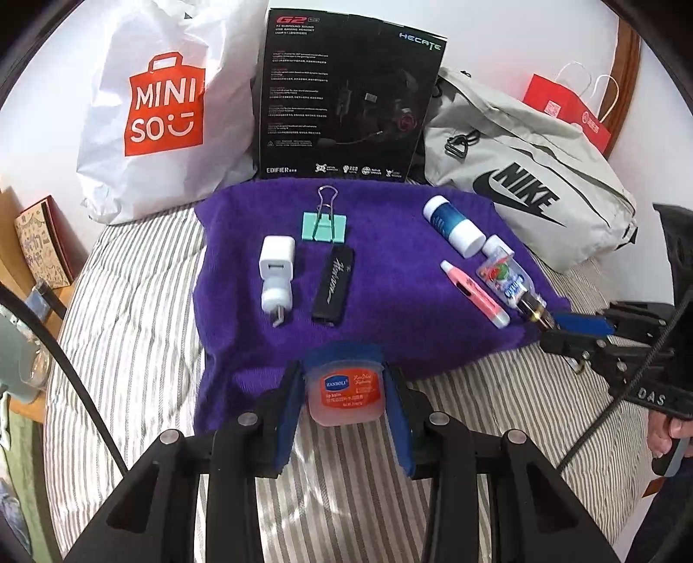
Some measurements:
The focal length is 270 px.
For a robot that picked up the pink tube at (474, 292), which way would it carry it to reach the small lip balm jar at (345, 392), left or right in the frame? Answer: left
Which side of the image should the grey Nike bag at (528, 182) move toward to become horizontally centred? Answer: left
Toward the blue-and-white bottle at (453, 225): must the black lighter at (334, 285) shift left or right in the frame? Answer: right
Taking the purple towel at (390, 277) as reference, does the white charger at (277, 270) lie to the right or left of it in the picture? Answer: left
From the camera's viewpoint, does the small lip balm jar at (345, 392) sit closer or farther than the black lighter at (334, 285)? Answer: closer
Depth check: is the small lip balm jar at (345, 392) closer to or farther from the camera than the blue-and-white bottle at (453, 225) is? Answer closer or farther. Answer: closer
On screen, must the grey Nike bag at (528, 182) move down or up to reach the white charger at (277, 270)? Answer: down
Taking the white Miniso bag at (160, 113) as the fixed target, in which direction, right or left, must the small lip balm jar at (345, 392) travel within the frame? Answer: left
